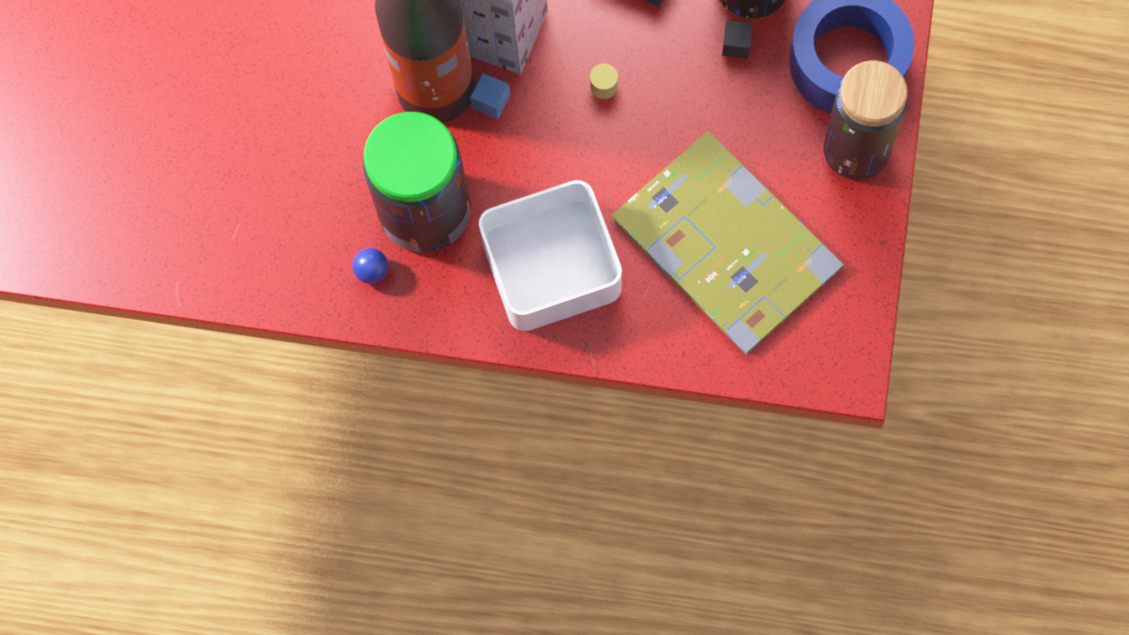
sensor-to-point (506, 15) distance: 1.88 m
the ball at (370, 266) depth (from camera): 1.92 m
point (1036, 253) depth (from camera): 2.73 m
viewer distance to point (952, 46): 2.82 m
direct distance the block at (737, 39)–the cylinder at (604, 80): 0.13 m
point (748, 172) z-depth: 1.96 m
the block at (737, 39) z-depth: 1.98 m
